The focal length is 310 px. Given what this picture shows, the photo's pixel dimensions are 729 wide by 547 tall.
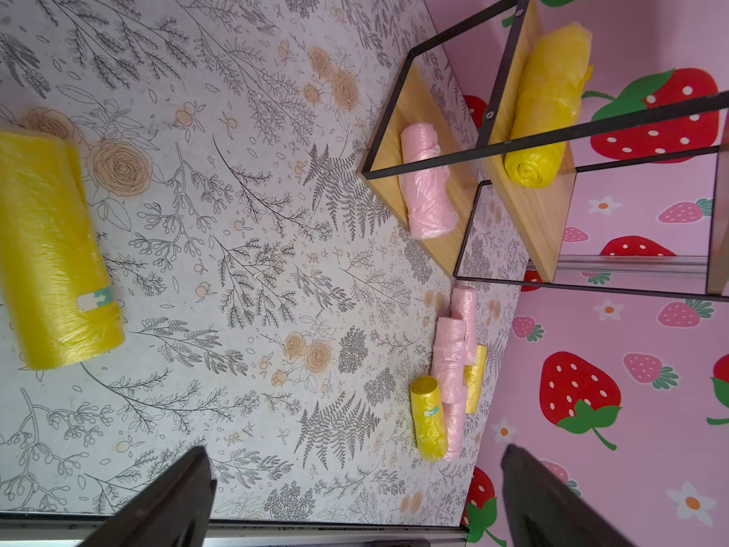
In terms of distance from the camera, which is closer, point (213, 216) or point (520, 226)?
point (213, 216)

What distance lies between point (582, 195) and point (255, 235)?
0.733 metres

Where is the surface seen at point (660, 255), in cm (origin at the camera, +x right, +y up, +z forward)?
(71.5, 3.9, 74.4)

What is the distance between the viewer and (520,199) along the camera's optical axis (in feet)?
1.143

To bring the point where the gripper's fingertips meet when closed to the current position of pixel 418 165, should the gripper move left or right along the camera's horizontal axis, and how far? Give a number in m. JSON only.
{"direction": "right", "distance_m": 0.060}

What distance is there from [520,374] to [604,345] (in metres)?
0.201

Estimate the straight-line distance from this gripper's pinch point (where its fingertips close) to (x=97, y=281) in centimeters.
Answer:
21.2

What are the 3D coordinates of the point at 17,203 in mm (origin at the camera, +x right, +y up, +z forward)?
(-193, 37, 169)

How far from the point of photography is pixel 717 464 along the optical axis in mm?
550

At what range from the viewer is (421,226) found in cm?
44.4

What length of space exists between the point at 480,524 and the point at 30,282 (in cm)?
91.0

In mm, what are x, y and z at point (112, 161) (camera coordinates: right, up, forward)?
(-192, 80, 235)

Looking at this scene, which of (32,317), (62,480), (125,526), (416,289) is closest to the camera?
(125,526)

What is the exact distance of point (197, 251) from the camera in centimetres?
27.8

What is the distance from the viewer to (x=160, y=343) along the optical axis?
0.854 feet

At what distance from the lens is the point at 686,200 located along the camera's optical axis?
2.012 feet

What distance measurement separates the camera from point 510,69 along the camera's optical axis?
30.7 centimetres

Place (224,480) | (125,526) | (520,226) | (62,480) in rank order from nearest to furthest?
(125,526) < (62,480) < (224,480) < (520,226)

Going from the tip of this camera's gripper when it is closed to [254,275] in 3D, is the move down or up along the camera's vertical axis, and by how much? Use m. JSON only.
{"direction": "up", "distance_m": 0.051}

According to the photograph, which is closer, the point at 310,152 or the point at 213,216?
the point at 213,216

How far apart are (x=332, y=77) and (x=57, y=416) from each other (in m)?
0.399

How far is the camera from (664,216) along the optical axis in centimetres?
65.9

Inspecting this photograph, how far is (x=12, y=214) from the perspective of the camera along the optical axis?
0.169 meters

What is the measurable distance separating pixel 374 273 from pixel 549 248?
25.5 cm

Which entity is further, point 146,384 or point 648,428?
point 648,428

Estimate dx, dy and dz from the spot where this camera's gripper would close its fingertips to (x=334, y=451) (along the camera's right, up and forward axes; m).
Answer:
(-0.040, -0.171, 0.311)

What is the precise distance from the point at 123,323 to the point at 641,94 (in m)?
0.756
